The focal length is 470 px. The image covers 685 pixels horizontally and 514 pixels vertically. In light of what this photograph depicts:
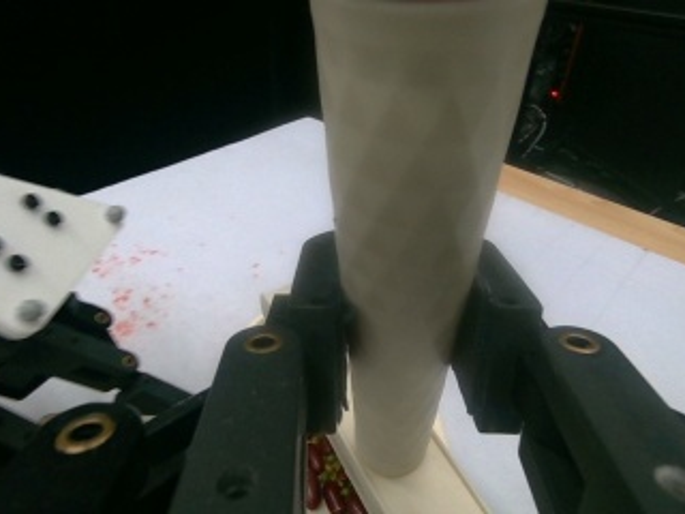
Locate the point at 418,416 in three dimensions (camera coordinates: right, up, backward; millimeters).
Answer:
(17, -34, -100)

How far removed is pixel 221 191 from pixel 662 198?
5.302 feet

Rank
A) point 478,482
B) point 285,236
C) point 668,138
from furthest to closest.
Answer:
point 668,138 → point 285,236 → point 478,482

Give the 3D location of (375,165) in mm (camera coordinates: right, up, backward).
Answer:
(4, 12, -61)

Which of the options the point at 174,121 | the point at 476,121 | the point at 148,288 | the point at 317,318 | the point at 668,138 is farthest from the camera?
the point at 668,138

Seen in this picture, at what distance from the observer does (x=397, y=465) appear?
0.403 feet

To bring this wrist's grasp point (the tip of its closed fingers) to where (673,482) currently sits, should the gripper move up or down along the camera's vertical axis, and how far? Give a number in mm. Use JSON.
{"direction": "down", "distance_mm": 17}

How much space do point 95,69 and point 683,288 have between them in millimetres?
1063

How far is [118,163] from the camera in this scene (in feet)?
3.552

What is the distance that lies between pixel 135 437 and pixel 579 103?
6.413ft

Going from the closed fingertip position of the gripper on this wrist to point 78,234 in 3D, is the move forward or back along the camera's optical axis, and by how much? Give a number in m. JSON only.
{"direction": "forward", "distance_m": 0.029}

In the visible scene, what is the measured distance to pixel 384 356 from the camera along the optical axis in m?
0.086

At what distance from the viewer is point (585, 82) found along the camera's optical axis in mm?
1639

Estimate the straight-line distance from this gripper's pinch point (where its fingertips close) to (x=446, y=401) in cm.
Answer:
16.1

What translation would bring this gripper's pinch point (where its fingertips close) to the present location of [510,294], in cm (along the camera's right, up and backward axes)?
(1.6, 0.0, 3.4)

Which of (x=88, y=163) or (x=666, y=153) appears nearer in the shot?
(x=88, y=163)

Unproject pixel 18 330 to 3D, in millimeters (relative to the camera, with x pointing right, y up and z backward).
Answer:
(-78, -18, -114)

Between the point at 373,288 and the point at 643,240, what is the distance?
0.417 m

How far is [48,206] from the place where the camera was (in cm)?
13.7

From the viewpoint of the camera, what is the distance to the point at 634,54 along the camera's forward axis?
145.1 cm

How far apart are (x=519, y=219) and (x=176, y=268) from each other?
28.0cm

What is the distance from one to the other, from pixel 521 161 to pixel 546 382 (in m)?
1.868

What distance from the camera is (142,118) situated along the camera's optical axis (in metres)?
1.080

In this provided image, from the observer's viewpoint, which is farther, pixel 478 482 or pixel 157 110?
pixel 157 110

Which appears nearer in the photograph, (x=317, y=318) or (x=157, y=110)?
(x=317, y=318)

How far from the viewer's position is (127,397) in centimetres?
20.4

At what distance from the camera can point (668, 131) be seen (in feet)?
4.694
